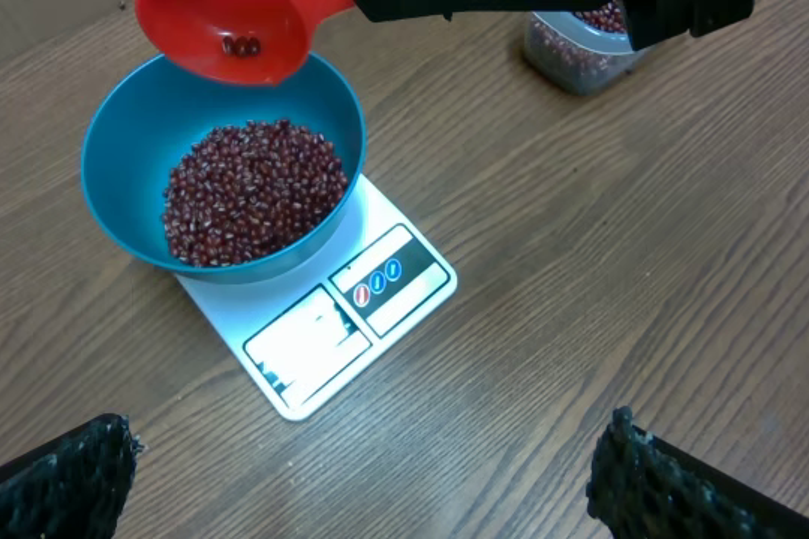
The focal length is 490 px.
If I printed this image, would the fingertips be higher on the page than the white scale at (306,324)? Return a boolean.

false

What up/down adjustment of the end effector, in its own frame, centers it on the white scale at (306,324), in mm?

down by 103 mm

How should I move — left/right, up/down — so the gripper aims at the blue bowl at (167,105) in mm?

left by 139 mm / up by 28 mm

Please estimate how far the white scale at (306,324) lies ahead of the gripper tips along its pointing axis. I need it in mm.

206 mm

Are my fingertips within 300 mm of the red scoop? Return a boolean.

true

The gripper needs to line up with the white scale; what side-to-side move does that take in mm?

left by 43 mm

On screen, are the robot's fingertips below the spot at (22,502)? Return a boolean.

false

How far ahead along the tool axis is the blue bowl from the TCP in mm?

275 mm

